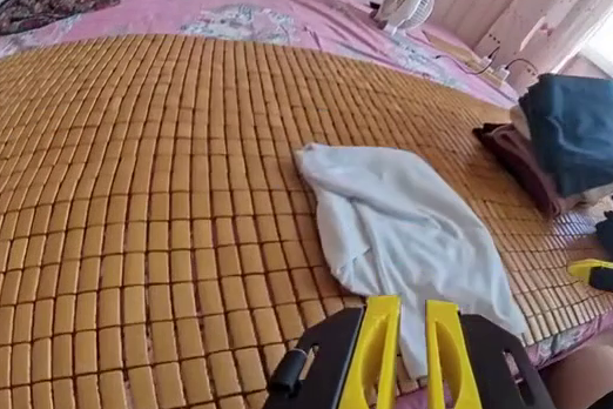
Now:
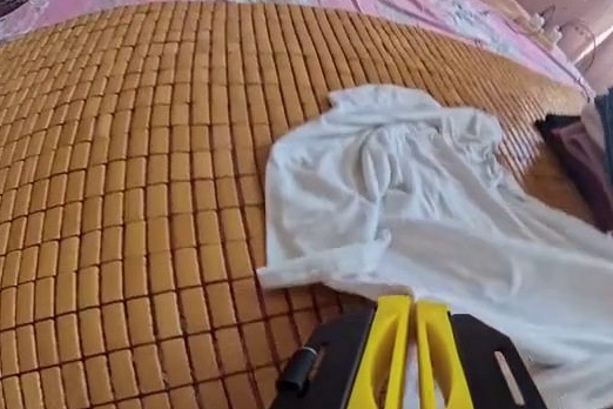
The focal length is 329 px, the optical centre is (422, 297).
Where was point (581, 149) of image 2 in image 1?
[510, 141]
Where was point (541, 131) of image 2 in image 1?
[478, 135]
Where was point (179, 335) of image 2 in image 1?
[147, 225]
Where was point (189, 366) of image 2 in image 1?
[149, 244]
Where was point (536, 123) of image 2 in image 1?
[473, 130]
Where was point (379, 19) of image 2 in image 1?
[338, 56]
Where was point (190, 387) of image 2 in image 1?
[146, 257]
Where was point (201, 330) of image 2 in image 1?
[165, 223]
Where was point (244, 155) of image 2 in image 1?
[219, 129]
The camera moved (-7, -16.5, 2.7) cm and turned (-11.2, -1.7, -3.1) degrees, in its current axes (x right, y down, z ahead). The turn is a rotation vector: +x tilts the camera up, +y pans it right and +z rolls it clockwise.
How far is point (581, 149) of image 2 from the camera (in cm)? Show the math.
Same point in image 1: (510, 141)
Lens distortion: too large to triangulate
Depth by eye ≈ 55.0 cm
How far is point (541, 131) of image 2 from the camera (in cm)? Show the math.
Same point in image 1: (478, 135)
Lens distortion: too large to triangulate
Depth by eye ≈ 62.4 cm
